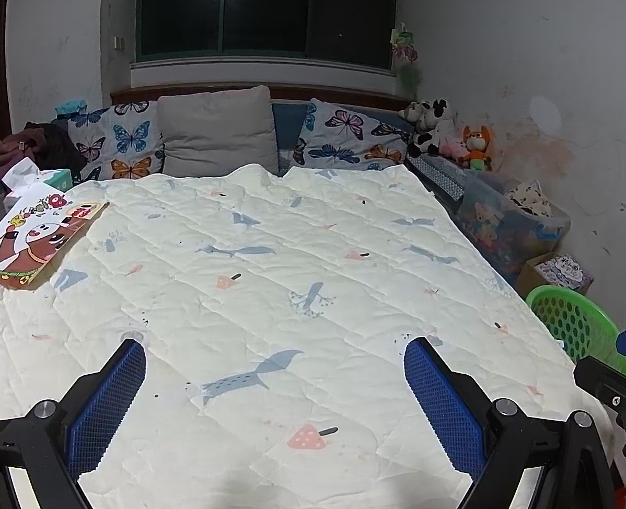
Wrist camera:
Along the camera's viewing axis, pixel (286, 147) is 169 centimeters out.
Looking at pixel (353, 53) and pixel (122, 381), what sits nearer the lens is pixel (122, 381).
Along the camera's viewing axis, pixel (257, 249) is 43 centimeters out.
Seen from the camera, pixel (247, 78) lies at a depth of 209 centimeters.
